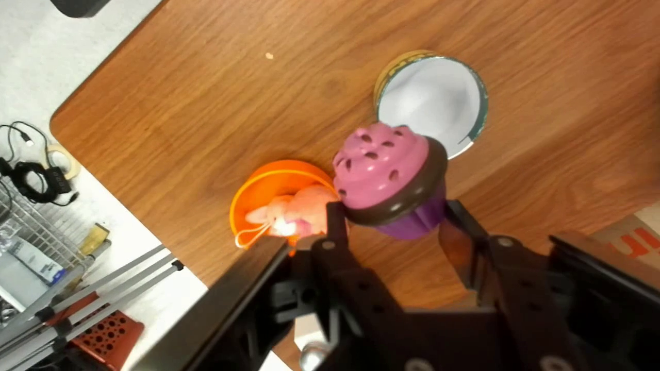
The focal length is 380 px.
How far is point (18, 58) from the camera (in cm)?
106.0
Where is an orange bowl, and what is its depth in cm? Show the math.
Location: (285, 175)
Edge pixels: (230, 208), (321, 170)
Size in the image = √((321 − 230)² + (208 − 170)²) = 99 px
Real size ≈ 7.5 cm
Distance = focal length × real size / size in the image = 380 × 7.5 / 99 = 28.8 cm
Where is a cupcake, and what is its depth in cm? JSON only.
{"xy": [390, 160], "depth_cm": 15.1}
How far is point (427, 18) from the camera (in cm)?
25.5
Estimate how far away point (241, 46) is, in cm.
27.3
